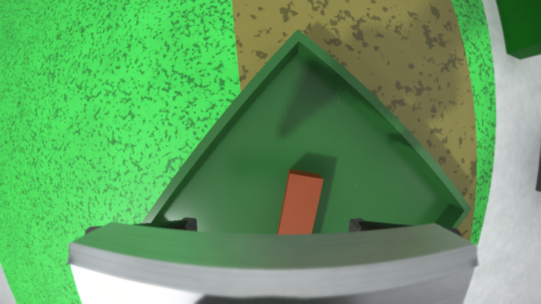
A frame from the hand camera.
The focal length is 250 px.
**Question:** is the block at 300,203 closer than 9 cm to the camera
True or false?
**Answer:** False

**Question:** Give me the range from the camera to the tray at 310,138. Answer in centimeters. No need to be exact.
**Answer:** 22

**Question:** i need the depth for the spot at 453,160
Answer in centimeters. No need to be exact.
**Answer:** 21

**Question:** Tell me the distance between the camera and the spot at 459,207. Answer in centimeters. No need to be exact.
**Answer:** 19

